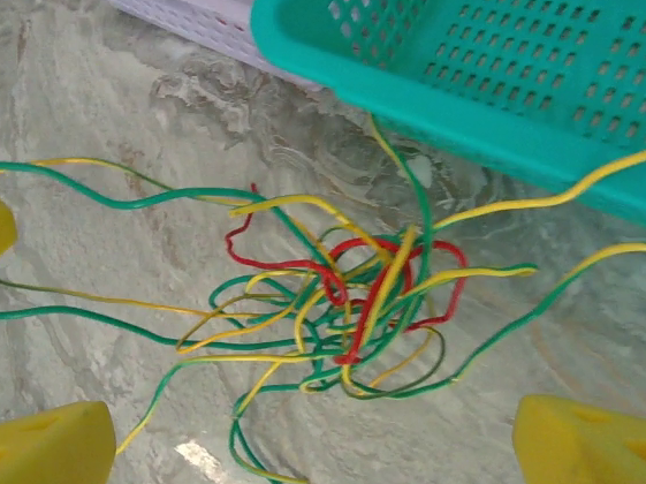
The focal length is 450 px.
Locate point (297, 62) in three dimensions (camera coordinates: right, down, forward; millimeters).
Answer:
(-11, -74, 186)

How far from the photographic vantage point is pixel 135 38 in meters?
0.379

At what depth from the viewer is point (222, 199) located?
29.6 centimetres

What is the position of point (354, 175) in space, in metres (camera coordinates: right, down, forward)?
(0.019, -0.041, 0.282)

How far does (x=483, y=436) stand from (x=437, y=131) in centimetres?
15.1

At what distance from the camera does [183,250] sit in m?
0.301

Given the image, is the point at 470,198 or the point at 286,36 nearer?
the point at 286,36

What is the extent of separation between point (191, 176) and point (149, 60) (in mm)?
124

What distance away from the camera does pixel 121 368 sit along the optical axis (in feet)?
0.944

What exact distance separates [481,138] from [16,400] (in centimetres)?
34.0

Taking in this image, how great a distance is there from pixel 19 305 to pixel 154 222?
0.417ft

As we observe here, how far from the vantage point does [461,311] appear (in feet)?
0.787

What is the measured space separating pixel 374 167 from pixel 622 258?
13.9 cm

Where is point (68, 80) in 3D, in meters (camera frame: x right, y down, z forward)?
(-0.224, -0.142, 0.388)

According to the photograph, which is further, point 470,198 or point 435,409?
point 470,198

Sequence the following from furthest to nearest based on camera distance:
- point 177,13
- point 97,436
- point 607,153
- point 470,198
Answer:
point 177,13 > point 470,198 > point 607,153 > point 97,436

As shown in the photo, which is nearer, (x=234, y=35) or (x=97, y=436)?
(x=97, y=436)

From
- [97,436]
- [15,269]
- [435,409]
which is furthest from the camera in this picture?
[15,269]

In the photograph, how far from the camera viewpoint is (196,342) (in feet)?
0.880

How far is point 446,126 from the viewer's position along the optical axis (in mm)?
159

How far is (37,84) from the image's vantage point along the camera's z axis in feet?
1.309

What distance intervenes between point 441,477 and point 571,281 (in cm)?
11.7

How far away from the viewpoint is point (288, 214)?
0.940ft
